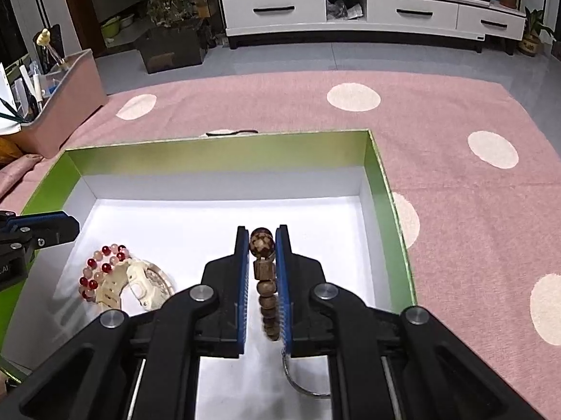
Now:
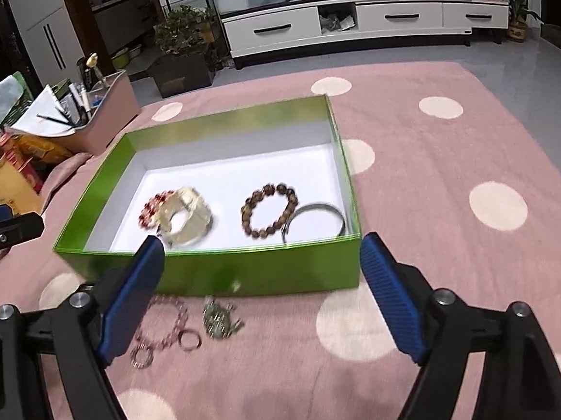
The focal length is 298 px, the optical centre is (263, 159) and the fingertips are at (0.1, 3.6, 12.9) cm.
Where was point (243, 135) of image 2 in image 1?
[240, 171]
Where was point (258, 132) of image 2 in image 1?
[263, 171]
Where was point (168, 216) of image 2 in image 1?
[116, 290]
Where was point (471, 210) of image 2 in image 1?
[530, 320]
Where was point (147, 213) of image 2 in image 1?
[91, 278]
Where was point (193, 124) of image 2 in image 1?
[163, 148]
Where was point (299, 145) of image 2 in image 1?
[317, 194]
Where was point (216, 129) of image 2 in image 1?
[199, 158]
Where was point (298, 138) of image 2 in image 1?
[319, 185]
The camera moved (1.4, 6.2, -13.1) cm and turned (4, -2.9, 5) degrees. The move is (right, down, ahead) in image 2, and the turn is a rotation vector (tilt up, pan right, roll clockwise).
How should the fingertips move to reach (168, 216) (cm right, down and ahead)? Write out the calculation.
Same point in image 1: (116, 290)
Lens distortion: too large to triangulate
Depth by eye ≈ 32.8 cm
Right of the camera ≈ -11.0 cm
Down from the camera ≈ 6.6 cm
From the fingertips = (right, down, depth) - fingertips = (-11.0, 6.6, 32.8) - (0.1, 3.6, 12.9) = (-11.1, 3.0, 19.9) cm
Between the fingers? no
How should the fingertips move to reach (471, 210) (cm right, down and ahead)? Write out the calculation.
Same point in image 1: (530, 320)
Lens distortion: too large to triangulate
Depth by eye ≈ 24.2 cm
Right of the camera ≈ 20.9 cm
Down from the camera ≈ 5.2 cm
From the fingertips = (right, down, depth) - fingertips = (20.9, 5.2, 24.2) - (0.1, 3.6, 12.9) = (20.8, 1.6, 11.3) cm
Between the fingers? no
